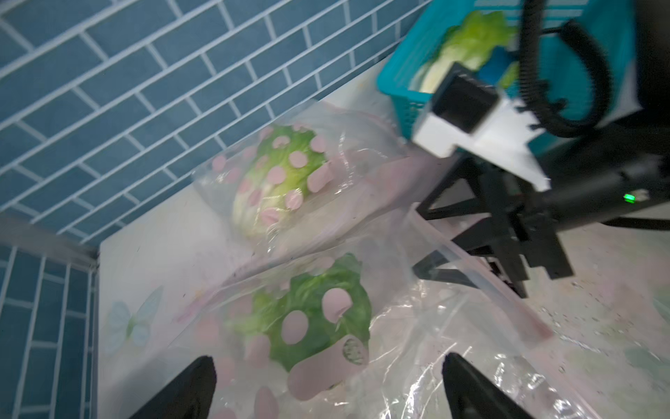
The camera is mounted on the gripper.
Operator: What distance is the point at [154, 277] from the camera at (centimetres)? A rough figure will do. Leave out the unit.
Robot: 41
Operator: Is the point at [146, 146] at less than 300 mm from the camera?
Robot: No
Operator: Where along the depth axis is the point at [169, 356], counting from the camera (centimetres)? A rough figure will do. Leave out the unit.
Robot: 34
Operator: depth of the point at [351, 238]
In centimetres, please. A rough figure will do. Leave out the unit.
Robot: 35
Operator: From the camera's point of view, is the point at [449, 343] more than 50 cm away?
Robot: No
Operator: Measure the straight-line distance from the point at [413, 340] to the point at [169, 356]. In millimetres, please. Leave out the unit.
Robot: 340
